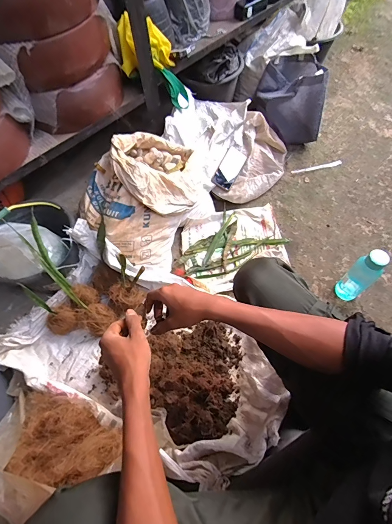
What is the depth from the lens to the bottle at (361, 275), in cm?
82.2
